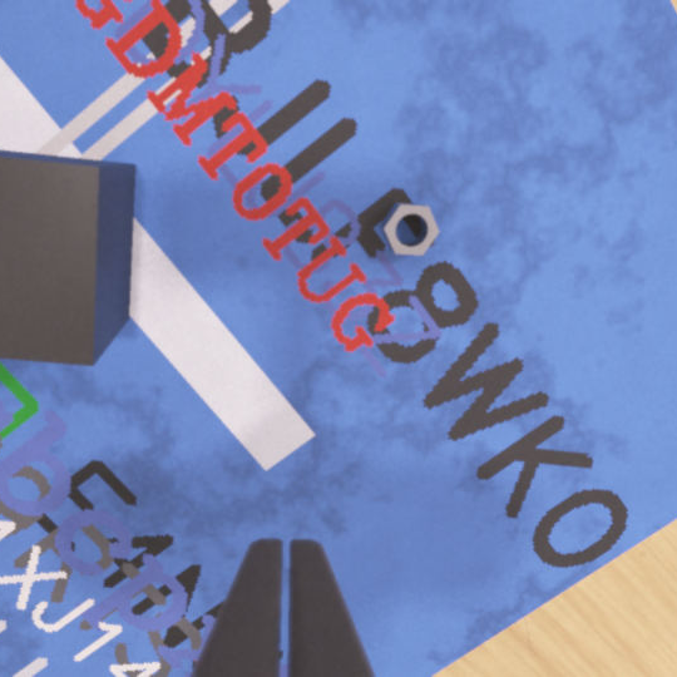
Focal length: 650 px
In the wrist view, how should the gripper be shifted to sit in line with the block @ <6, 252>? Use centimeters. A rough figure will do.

6 left / 3 up

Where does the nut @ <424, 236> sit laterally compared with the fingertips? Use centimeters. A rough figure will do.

4 right

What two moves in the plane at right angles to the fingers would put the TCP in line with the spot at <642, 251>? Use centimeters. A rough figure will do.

10 right / 2 up

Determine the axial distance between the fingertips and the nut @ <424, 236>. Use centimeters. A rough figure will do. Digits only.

9

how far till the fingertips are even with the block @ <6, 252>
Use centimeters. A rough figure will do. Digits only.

5

